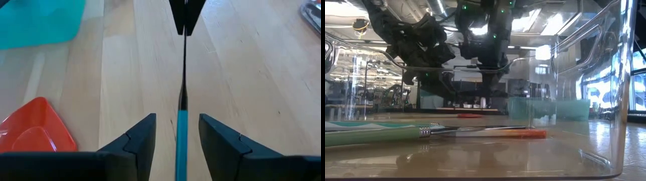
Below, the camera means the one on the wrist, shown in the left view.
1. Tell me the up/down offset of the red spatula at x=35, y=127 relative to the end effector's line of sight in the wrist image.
Should be 1.3 inches down.
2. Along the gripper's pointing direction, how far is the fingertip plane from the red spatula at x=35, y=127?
Something like 1.7 inches.
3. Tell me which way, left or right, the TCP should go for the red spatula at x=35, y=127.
Left for the red spatula at x=35, y=127.
